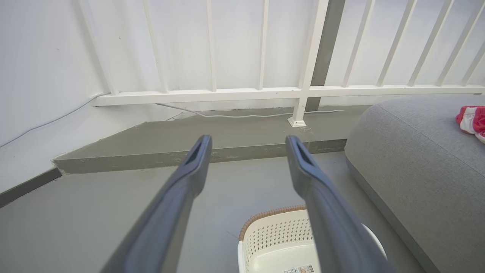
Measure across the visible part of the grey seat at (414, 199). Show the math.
Actual size ≈ 42.4 cm
Edge pixels: (414, 98), (414, 255)
Apparent size = 255 - 98 = 157 px
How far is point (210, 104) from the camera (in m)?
0.97
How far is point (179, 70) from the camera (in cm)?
89.5
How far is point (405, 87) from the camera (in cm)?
85.6
